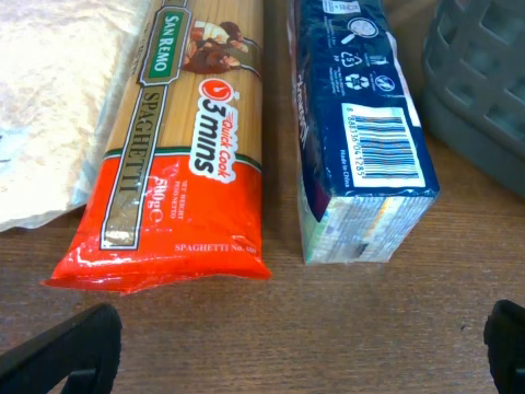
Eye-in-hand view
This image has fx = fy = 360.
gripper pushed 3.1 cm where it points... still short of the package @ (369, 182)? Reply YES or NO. YES.
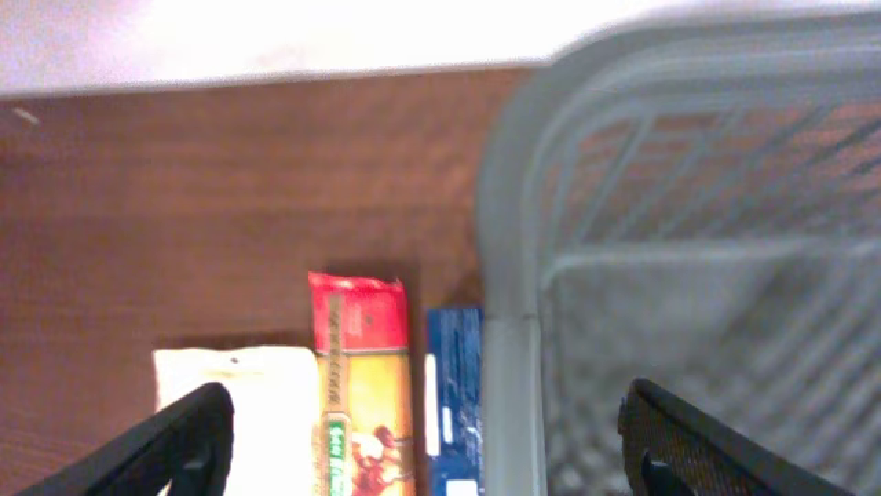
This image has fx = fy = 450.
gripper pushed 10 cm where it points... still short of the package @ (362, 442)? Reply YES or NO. YES.
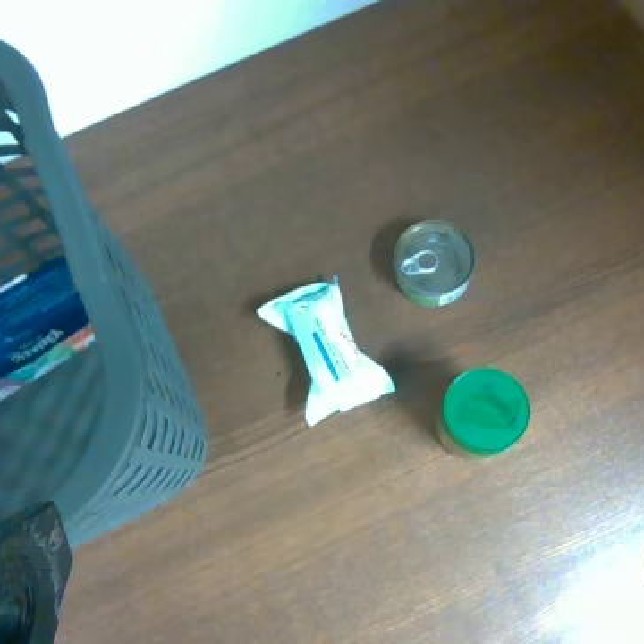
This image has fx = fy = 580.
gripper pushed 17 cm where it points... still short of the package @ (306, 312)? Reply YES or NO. YES.
